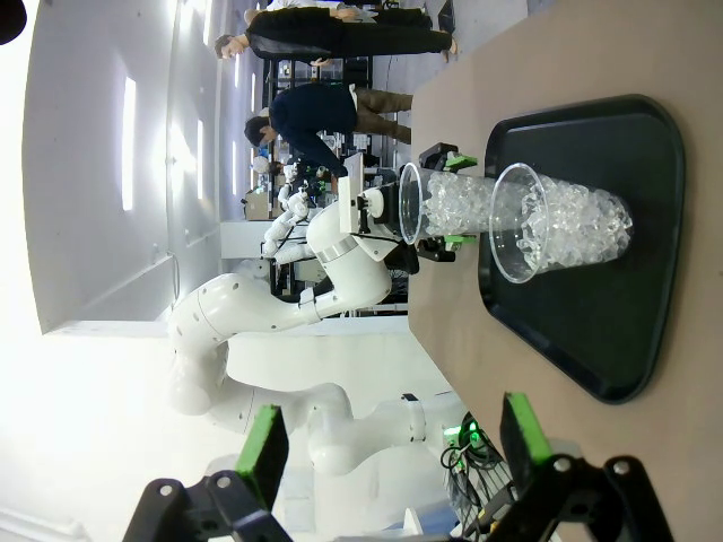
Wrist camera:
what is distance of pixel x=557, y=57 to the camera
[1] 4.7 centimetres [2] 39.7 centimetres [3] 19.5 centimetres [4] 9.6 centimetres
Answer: 2
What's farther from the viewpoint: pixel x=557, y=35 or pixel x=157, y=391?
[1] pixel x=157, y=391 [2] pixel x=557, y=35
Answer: 1
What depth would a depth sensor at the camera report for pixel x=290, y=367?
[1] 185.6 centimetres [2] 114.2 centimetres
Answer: 2
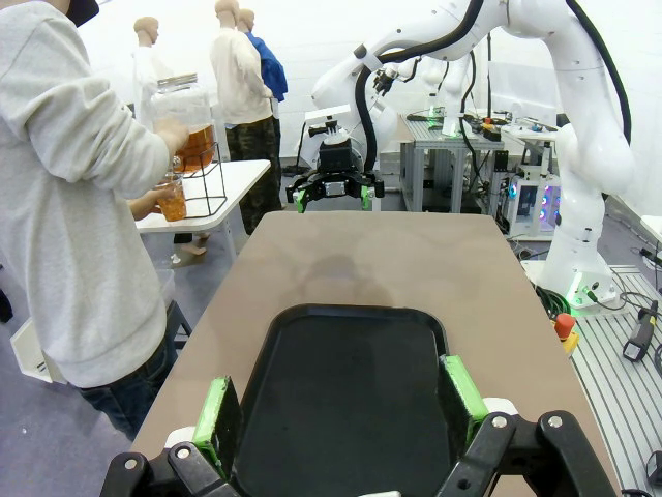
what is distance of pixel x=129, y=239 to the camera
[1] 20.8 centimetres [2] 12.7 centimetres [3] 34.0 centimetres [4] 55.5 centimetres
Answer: 4
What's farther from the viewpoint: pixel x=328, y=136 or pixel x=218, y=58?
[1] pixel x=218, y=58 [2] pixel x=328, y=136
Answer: 1
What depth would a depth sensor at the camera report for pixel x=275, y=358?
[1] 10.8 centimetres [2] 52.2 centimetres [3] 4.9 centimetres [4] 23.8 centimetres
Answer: 2
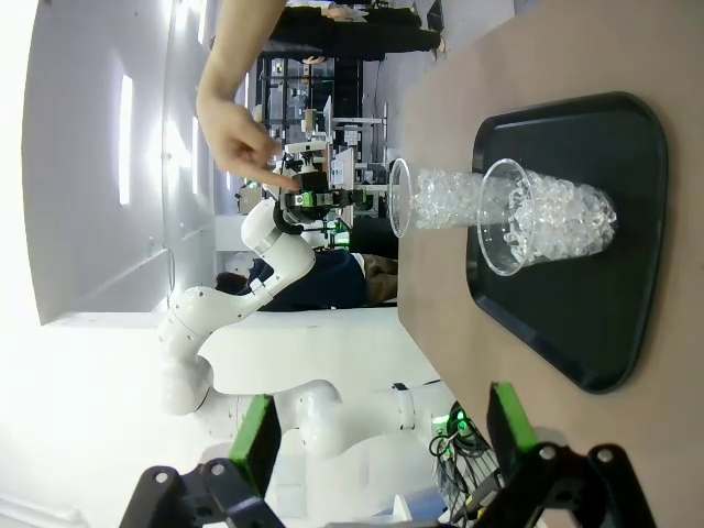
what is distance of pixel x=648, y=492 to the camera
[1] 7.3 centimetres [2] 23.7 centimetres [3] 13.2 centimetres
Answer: 2
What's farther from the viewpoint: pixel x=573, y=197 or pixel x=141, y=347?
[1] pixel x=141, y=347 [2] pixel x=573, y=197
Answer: 1
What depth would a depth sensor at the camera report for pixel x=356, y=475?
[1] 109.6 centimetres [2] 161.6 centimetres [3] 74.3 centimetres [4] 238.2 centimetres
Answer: 1
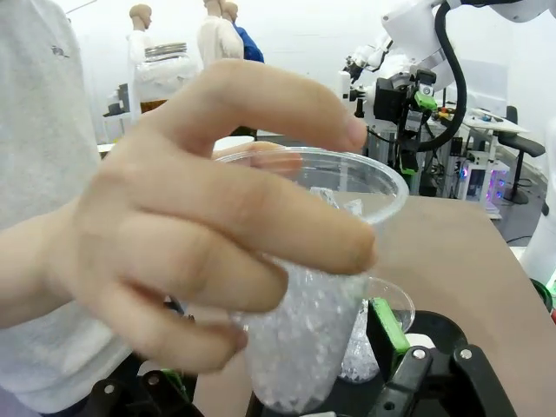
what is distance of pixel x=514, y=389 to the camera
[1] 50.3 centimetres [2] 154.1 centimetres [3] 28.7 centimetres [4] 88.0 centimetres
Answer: 3
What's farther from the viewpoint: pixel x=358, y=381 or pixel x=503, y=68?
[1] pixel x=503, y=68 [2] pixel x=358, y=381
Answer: 1
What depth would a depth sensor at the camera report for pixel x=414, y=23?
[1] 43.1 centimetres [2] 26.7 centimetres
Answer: 1
